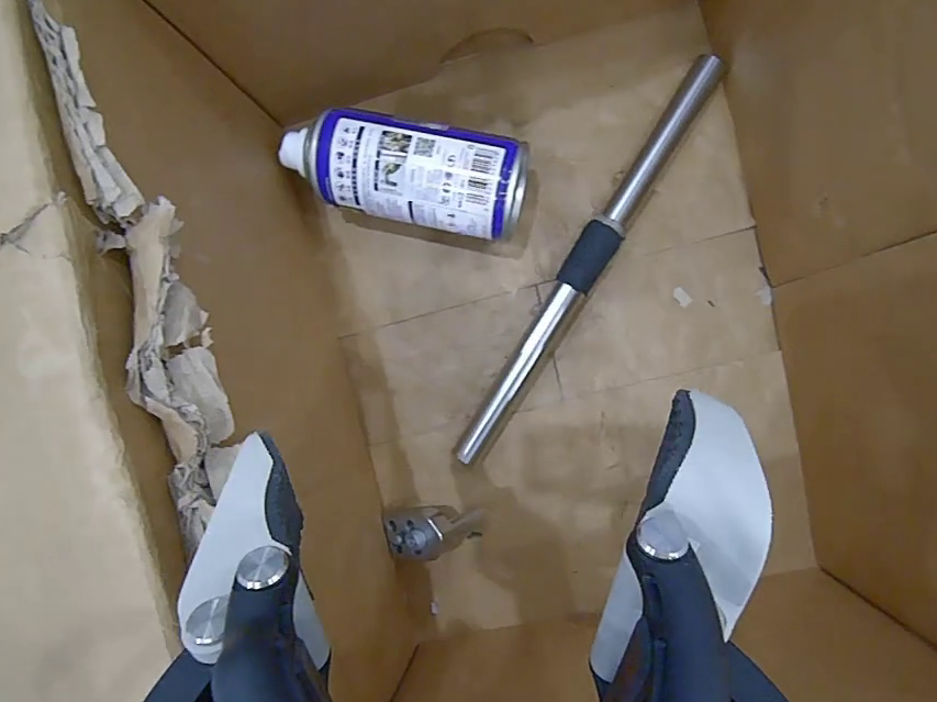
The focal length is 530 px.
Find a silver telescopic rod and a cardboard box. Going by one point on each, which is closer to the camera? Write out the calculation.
Silver telescopic rod: at (601, 236), depth ~ 24.8 cm
Cardboard box: at (102, 43), depth ~ 14.9 cm
Compare the depths: 14.9 < 24.8
Closer to the camera: cardboard box
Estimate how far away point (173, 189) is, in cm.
17.2
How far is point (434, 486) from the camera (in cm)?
28.7
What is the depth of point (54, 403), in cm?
13.4
